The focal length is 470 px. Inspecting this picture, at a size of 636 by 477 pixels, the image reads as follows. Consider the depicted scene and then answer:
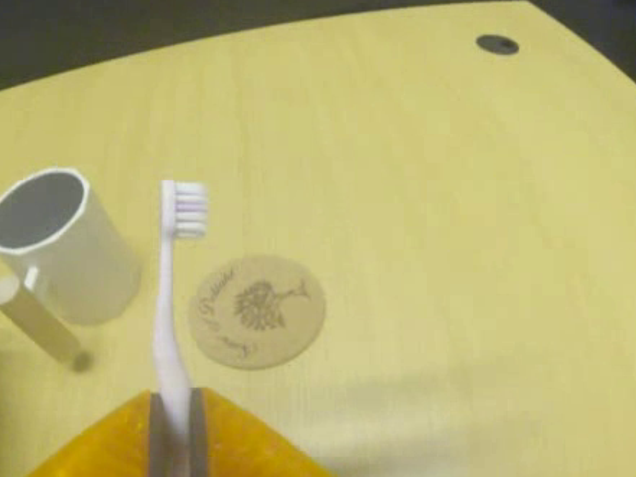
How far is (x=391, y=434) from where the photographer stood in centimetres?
22.3

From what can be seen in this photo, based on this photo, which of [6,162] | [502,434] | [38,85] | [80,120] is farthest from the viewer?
[38,85]

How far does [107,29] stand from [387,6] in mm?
409

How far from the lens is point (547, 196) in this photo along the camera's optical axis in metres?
0.33

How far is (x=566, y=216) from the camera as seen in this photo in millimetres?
310

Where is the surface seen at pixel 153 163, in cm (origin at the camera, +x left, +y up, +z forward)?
(14.5, 7.6, 38.9)

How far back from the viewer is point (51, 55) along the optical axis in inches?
22.71

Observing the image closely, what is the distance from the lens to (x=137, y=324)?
275 mm

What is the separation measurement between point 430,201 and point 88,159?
318 mm

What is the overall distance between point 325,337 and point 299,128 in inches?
8.90

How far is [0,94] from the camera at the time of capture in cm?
55.2

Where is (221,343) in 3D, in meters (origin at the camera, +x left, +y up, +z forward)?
(0.054, -0.070, 0.261)

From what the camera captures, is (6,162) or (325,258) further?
(6,162)

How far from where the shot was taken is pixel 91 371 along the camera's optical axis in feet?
0.82

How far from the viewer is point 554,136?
0.37 m

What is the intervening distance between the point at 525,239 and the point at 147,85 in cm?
44.7

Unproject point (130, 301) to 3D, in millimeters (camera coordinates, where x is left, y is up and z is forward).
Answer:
(122, -50, 286)

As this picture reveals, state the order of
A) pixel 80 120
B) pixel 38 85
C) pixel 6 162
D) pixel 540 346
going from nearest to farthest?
pixel 540 346, pixel 6 162, pixel 80 120, pixel 38 85

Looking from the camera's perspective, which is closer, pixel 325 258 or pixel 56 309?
pixel 56 309

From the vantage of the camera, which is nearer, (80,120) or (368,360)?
(368,360)

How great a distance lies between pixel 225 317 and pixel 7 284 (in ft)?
0.43

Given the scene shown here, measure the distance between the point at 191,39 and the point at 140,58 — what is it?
0.276ft

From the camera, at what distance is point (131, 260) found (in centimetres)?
28.5
